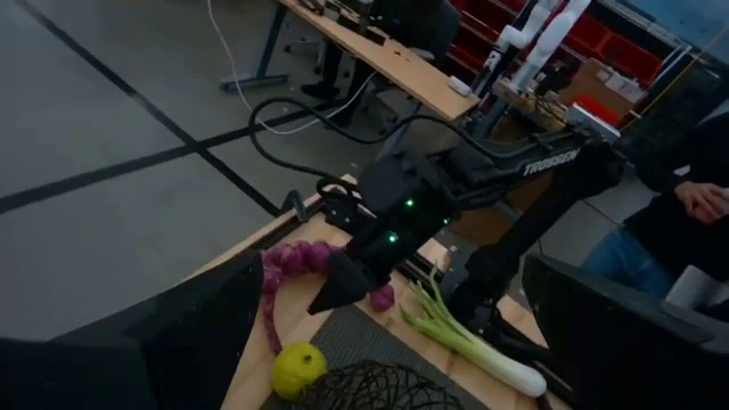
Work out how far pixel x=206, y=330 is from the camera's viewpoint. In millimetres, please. about 75 mm
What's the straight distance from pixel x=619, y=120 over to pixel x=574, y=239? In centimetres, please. about 127 cm
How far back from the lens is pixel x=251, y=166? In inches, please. about 86 in
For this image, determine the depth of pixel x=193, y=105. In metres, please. about 2.35 m
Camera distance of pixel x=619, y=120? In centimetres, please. about 265 cm
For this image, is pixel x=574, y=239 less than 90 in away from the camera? no
